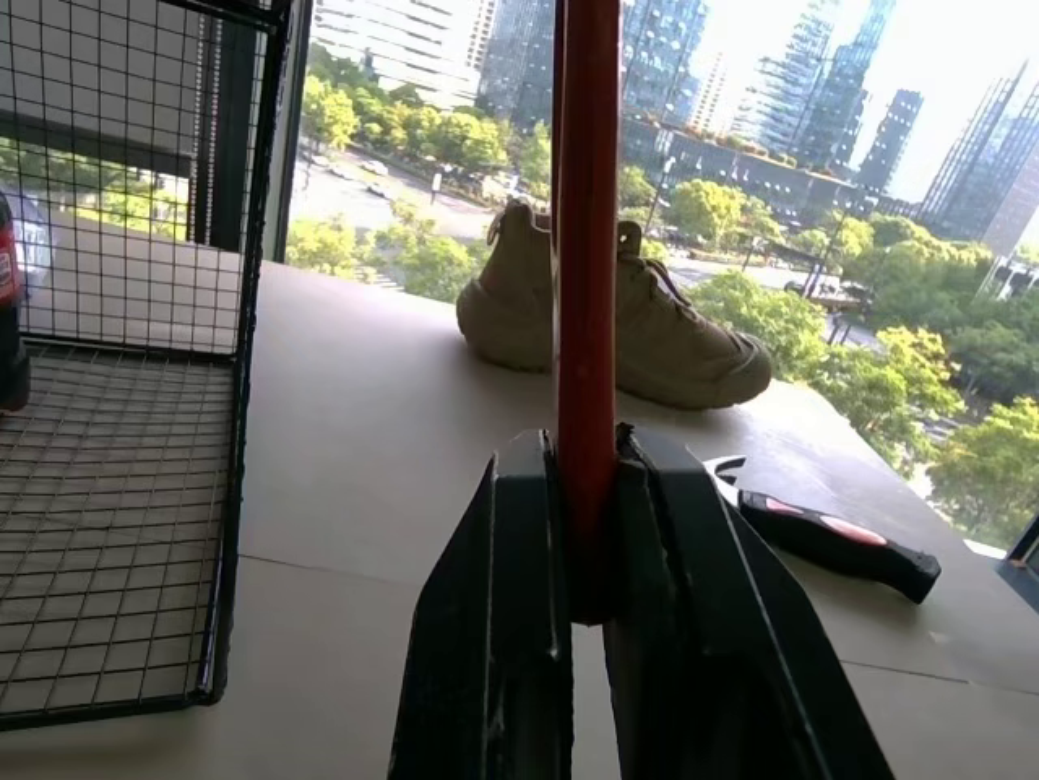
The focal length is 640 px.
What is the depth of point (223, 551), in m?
0.25
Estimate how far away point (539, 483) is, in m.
0.08
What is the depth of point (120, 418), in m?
0.32
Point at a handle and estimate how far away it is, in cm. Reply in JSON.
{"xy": [838, 545], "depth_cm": 38.0}
